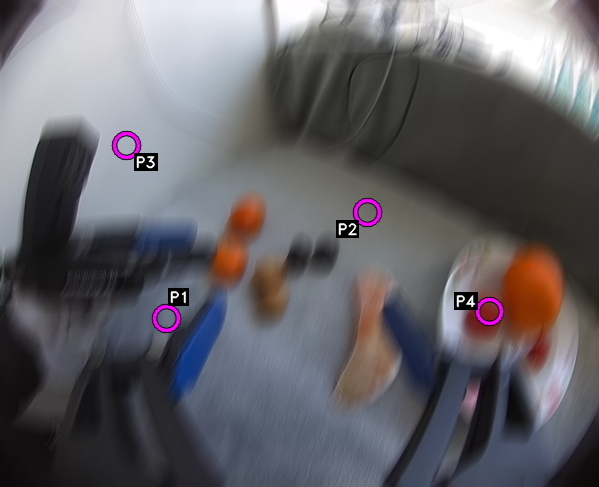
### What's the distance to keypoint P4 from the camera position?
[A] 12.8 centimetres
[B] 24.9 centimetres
A

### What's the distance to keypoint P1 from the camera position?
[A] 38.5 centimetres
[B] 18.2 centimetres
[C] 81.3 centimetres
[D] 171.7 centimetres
B

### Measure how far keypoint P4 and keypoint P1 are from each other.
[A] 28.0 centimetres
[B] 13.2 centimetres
A

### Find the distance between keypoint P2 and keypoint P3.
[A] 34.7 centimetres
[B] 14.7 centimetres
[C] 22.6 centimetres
A

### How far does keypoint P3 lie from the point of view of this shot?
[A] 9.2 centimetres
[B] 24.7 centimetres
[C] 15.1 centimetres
B

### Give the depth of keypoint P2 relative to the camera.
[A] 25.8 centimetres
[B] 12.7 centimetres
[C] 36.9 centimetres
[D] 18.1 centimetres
A

